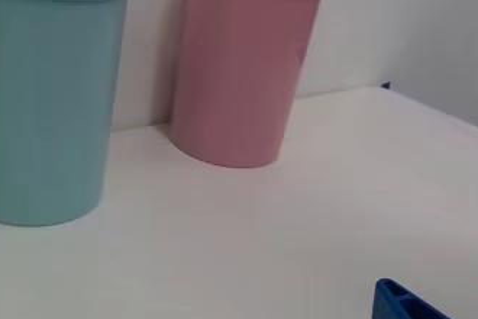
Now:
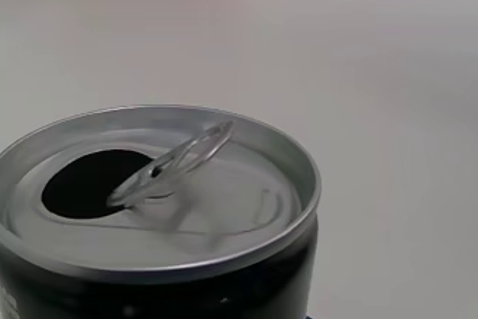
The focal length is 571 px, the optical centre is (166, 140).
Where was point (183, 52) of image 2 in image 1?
[233, 240]
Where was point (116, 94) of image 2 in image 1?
[190, 266]
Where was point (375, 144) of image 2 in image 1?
out of view
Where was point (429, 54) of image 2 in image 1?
[391, 270]
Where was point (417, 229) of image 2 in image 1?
out of view
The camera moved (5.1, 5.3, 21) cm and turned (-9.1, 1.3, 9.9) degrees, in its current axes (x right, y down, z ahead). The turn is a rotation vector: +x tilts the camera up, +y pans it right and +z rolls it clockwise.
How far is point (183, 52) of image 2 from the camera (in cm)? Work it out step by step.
Same point in image 1: (233, 240)
Lens distortion: small
Corrected for the turn = (233, 240) rotated by (9.1, -1.3, -9.9) degrees = (227, 137)
Disparity in y = 137 - 52 = 85 px
Pixels from centre = 137 - 140 = -3 px
Depth = (focal length · move down - pixels from centre · move ahead) / disparity = (571 · 5.3 - (-3) · 21) / 85 = (3026.3 - (-63)) / 85 = 3089.3 / 85 = 36.3 cm
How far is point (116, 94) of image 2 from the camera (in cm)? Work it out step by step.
Same point in image 1: (190, 266)
Lens distortion: small
Corrected for the turn = (190, 266) rotated by (9.1, -1.3, -9.9) degrees = (190, 169)
Disparity in y = 169 - 94 = 75 px
Pixels from centre = 169 - 140 = 29 px
Depth = (focal length · move down - pixels from centre · move ahead) / disparity = (571 · 5.3 - 29 · 21) / 75 = (3026.3 - 609) / 75 = 2417.3 / 75 = 32.2 cm
